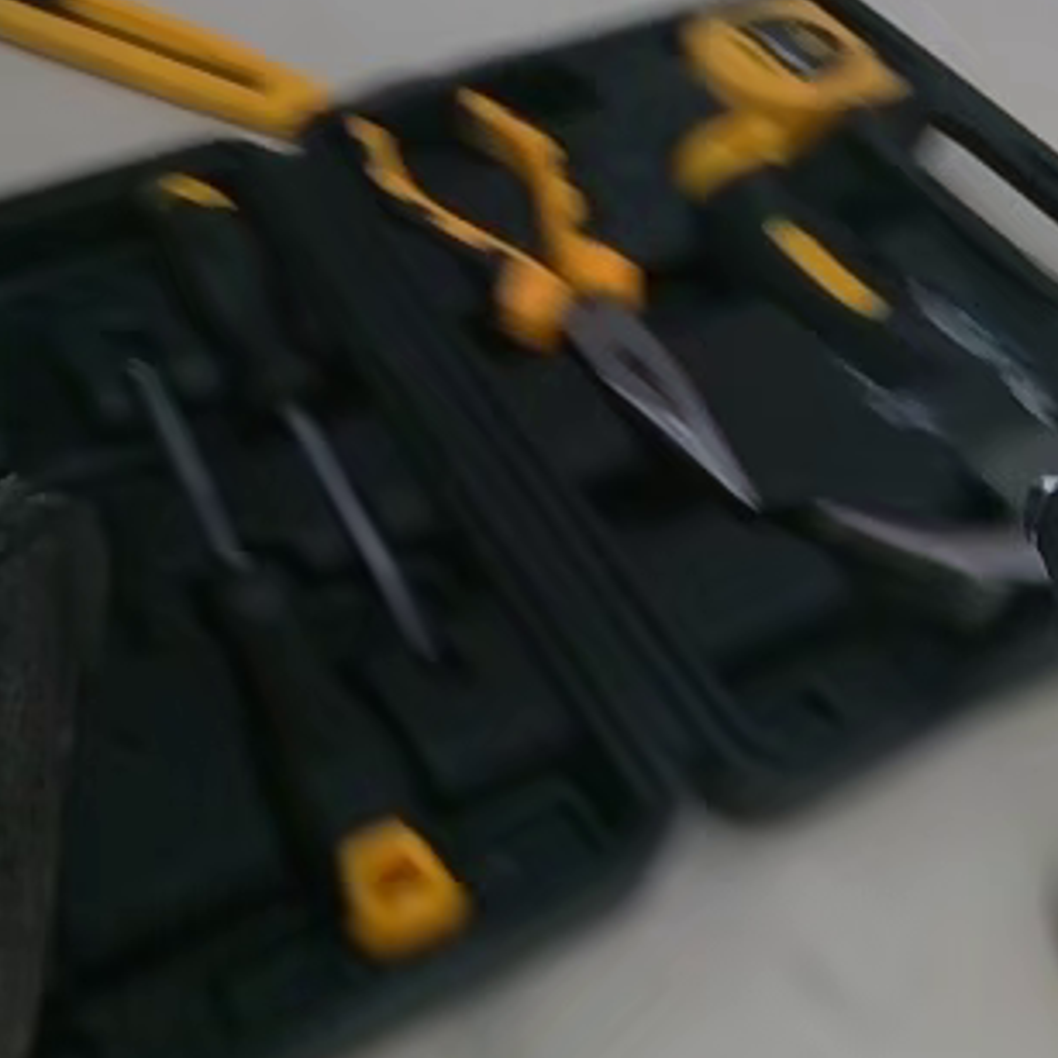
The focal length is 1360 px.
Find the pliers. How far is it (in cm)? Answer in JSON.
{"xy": [573, 291], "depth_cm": 33.4}
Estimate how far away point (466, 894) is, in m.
0.241
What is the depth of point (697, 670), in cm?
26.2
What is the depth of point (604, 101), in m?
0.394
